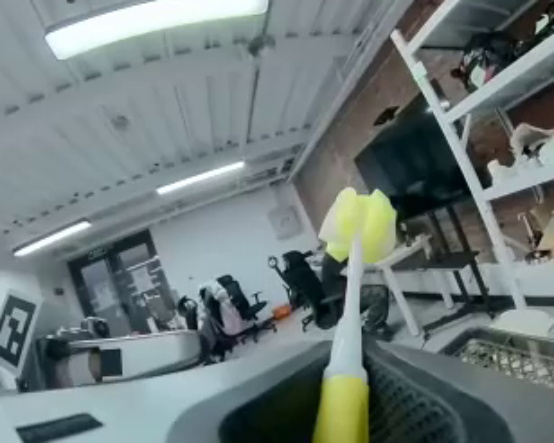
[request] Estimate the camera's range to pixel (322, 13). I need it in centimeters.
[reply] around 190.8 cm
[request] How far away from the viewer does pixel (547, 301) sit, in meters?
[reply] around 1.225 m
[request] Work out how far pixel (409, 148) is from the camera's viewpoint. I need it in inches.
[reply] around 63.9 in
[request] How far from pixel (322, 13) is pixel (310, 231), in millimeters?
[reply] around 4094 mm
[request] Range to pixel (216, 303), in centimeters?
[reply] around 335.9 cm
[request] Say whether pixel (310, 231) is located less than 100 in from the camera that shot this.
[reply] no
